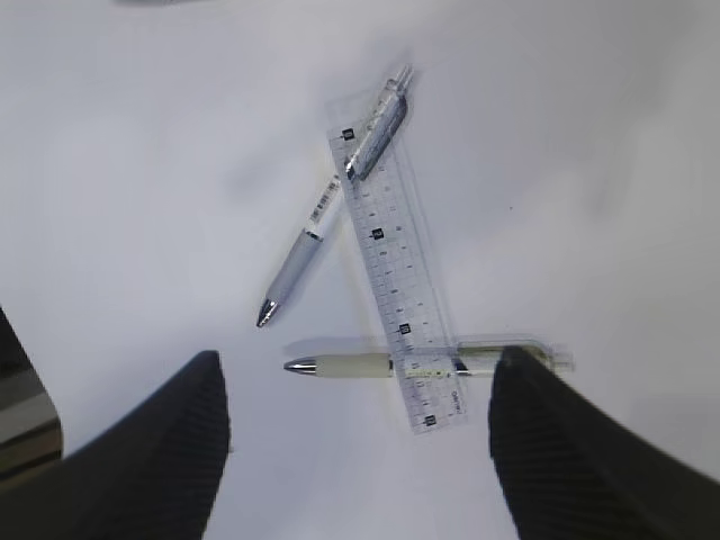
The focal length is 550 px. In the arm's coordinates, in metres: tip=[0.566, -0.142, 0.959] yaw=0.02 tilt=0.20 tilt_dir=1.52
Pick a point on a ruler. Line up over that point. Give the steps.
Ruler: at (378, 199)
Spot straight below the gripper: (346, 227)
Error right in the image ≈ 0.015 m
Error up in the image ≈ 0.016 m
Image right, in the arm's axes = (cos(yaw), sin(yaw)) = (cos(0.02), sin(0.02)) = (1.000, 0.020)
Image up, in the arm's axes = (-sin(yaw), cos(yaw)) = (-0.020, 1.000)
Move = error right × image right + error up × image up = 0.015 × (1.000, 0.020) + 0.016 × (-0.020, 1.000) = (0.015, 0.016) m
New position = tip + move = (0.566, -0.142) + (0.015, 0.016) = (0.581, -0.126) m
Distance to move = √(0.015² + 0.016²) = 0.022 m
Lined up before the move (within 0.02 m)? 0.022 ≥ 0.02, so no
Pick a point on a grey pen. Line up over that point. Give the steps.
Grey pen: at (386, 117)
Spot straight below the gripper: (346, 227)
Error right in the image ≈ 0.020 m
Error up in the image ≈ 0.055 m
Image right, in the arm's axes = (cos(yaw), sin(yaw)) = (cos(0.02), sin(0.02)) = (1.000, 0.020)
Image up, in the arm's axes = (-sin(yaw), cos(yaw)) = (-0.020, 1.000)
Move = error right × image right + error up × image up = 0.020 × (1.000, 0.020) + 0.055 × (-0.020, 1.000) = (0.019, 0.055) m
New position = tip + move = (0.566, -0.142) + (0.019, 0.055) = (0.585, -0.087) m
Distance to move = √(0.019² + 0.055²) = 0.058 m
Lined up before the move (within 0.02 m)? 0.058 ≥ 0.02, so no
